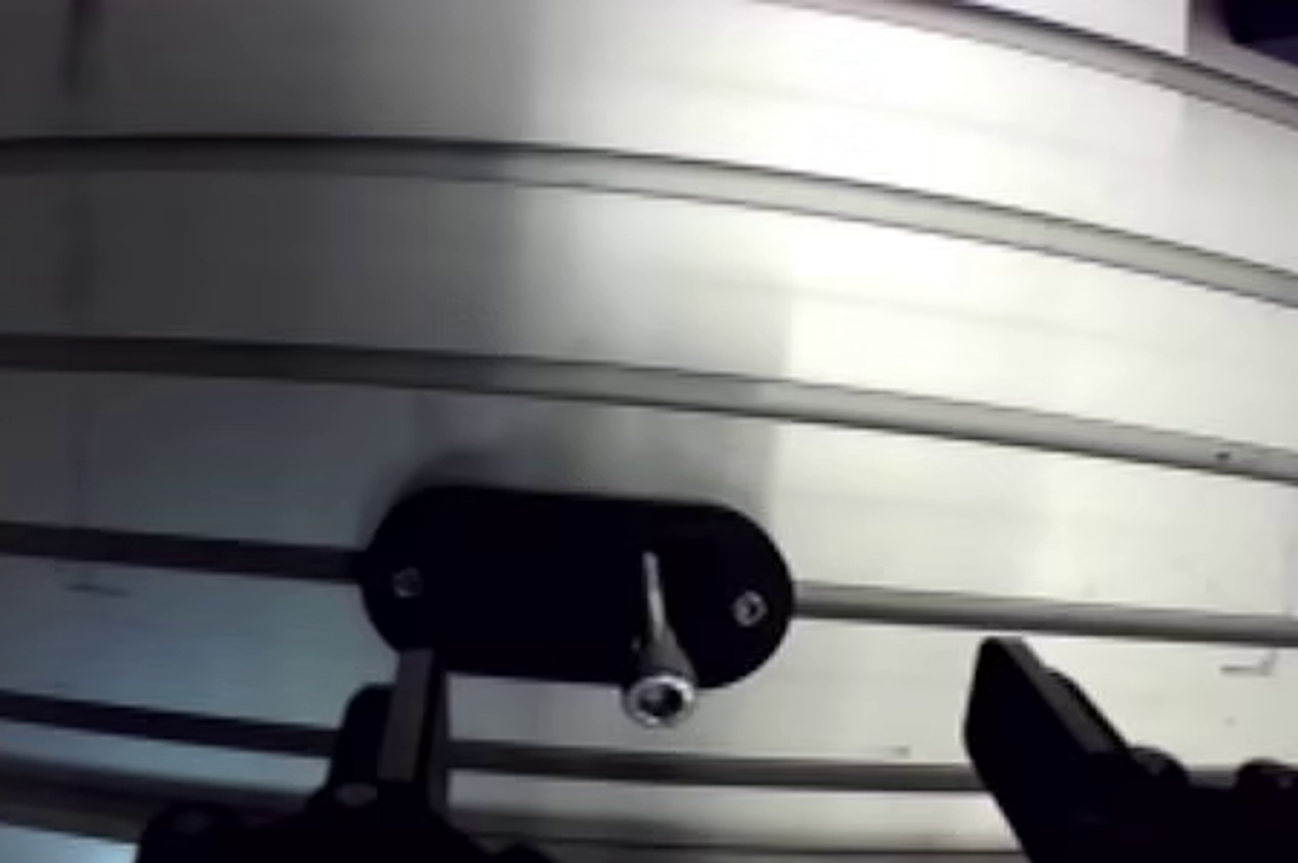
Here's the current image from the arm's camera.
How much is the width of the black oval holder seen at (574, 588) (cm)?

4.4cm or so.

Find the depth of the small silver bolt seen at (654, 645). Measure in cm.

Depth: 23.1cm.

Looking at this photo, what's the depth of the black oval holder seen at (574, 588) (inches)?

The depth is 10.2in.

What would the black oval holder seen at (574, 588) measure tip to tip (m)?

It's about 0.105m long.

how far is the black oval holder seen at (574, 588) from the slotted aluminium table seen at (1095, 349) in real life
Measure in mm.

Around 147mm.

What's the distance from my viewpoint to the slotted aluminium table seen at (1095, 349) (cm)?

25.1cm from the camera.

